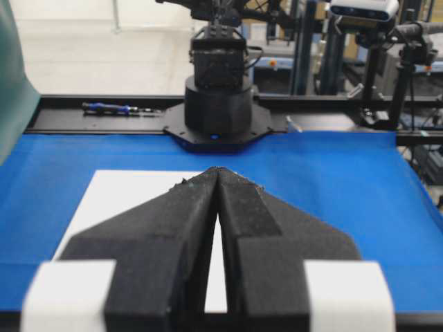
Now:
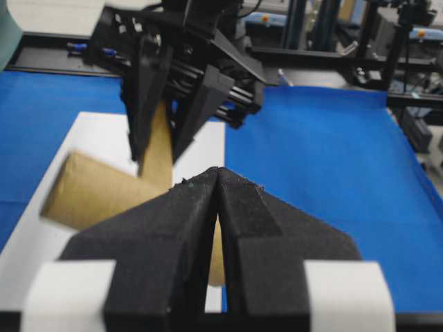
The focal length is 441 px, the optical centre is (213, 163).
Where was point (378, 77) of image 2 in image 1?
[386, 117]
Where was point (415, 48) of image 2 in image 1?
[423, 80]
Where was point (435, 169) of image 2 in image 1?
out of view
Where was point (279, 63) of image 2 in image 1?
[287, 109]
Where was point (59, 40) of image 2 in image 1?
[75, 100]
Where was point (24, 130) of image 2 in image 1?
[43, 191]
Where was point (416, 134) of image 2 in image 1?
[432, 167]
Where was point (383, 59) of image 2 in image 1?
[389, 98]
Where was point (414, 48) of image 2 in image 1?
[422, 81]
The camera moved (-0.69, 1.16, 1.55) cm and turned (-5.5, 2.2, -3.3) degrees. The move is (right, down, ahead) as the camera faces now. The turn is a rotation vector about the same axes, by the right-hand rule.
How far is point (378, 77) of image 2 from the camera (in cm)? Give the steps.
Same point in image 1: (386, 117)
Lens distortion: small
Without the rotation = (386, 117) rotated by (5.5, -2.2, 3.3) degrees = (372, 84)
Parallax in y = 84 - 77 = 7 px, too small to triangulate
Depth: about 88.5 cm
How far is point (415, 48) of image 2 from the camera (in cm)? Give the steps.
Same point in image 1: (423, 80)
Lens distortion: small
Without the rotation = (423, 80) rotated by (5.5, -2.2, 3.3) degrees = (412, 49)
Parallax in x = 412 - 415 = -3 px, too small to triangulate
Depth: about 297.7 cm
